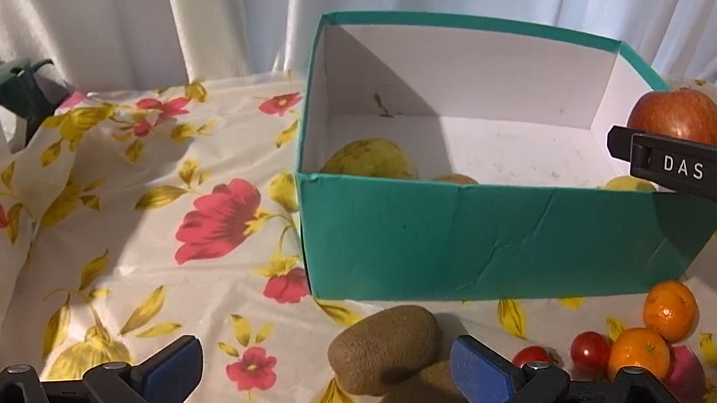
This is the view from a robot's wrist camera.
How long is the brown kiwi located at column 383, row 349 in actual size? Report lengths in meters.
0.064 m

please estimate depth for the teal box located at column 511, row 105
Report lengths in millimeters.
392 mm

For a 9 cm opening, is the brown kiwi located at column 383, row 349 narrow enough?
Yes

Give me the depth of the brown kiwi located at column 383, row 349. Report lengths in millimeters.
228 mm

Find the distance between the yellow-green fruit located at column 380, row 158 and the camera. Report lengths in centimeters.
29.0 cm

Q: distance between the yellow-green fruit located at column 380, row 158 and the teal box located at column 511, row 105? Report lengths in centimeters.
19.3 cm

